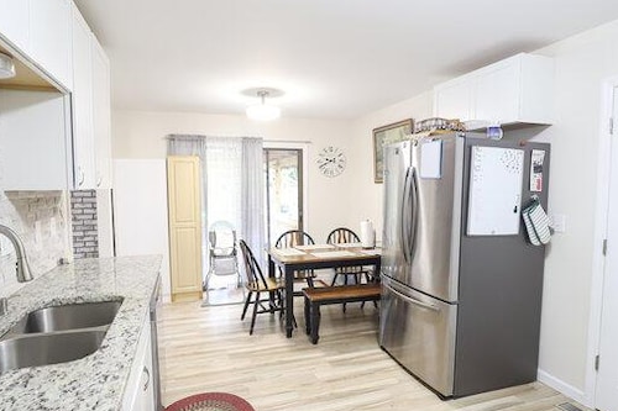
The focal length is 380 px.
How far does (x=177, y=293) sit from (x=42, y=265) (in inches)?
102

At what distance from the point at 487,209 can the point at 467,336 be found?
868 millimetres

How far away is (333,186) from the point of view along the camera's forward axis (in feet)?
18.9

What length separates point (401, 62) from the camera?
3.09 meters

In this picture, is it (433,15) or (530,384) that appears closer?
(433,15)

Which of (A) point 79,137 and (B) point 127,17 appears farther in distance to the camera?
(B) point 127,17

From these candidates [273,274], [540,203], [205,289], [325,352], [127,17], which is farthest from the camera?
[205,289]

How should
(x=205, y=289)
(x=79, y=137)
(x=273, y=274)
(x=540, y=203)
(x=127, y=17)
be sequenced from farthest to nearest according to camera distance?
(x=205, y=289) > (x=273, y=274) > (x=540, y=203) > (x=127, y=17) > (x=79, y=137)

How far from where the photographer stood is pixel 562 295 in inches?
104

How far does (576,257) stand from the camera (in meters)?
2.55

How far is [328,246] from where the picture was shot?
4.32 m

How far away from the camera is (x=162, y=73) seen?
3299mm

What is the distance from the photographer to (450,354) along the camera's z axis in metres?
2.51

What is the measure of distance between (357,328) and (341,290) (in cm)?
49

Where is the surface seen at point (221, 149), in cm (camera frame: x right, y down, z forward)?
(-120, -76, 517)

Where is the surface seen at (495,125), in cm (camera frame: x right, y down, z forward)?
(128, -55, 262)

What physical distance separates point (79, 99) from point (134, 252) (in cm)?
291

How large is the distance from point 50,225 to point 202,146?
289 centimetres

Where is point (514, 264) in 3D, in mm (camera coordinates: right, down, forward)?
(1439, 417, 2639)

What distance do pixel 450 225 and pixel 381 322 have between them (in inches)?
50.5

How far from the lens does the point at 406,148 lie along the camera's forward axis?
2.88 meters

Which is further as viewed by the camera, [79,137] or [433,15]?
[433,15]

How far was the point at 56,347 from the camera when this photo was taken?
1415 millimetres
